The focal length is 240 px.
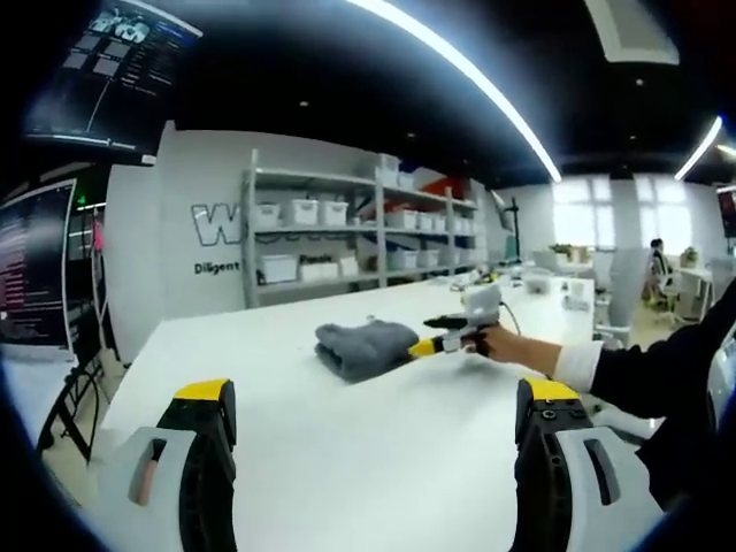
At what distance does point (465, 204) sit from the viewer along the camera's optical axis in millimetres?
4150

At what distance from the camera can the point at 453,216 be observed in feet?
13.254

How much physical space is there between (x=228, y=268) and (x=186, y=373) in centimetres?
227.0

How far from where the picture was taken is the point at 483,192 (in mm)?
5100

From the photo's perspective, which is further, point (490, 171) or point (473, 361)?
point (490, 171)

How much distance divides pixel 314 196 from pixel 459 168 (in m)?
3.399

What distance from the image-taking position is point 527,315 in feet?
2.463

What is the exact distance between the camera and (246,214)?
2414 mm

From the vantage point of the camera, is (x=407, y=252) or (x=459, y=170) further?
(x=459, y=170)

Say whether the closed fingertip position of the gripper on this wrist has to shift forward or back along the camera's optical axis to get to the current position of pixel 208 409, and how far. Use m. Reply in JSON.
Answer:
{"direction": "back", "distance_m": 0.049}

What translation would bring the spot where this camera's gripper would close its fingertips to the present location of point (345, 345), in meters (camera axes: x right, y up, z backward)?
(-0.052, -0.091, -0.356)

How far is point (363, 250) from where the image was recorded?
11.235ft

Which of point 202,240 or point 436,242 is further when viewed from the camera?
point 436,242

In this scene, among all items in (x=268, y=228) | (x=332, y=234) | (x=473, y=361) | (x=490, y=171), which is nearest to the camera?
(x=473, y=361)

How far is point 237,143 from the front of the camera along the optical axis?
2266 millimetres

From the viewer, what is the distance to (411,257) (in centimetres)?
350.6

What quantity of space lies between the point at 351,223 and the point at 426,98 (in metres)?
2.030

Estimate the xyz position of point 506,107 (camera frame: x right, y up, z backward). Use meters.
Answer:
(1.564, 1.964, -2.021)

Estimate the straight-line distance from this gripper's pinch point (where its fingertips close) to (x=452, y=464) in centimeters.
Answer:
21.6

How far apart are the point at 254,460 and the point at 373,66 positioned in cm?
309.3

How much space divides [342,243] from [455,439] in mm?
3064

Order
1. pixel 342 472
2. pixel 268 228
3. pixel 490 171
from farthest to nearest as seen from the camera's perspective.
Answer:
pixel 490 171 → pixel 268 228 → pixel 342 472

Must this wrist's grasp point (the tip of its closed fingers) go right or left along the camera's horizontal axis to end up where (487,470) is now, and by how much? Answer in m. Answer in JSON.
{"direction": "right", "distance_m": 0.133}

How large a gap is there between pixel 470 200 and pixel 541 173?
2167 millimetres

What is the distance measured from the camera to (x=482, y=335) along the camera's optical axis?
1.422ft

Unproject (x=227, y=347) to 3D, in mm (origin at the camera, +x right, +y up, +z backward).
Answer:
(-416, -206, -589)

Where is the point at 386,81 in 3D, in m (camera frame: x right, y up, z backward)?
(0.173, 2.340, -2.244)
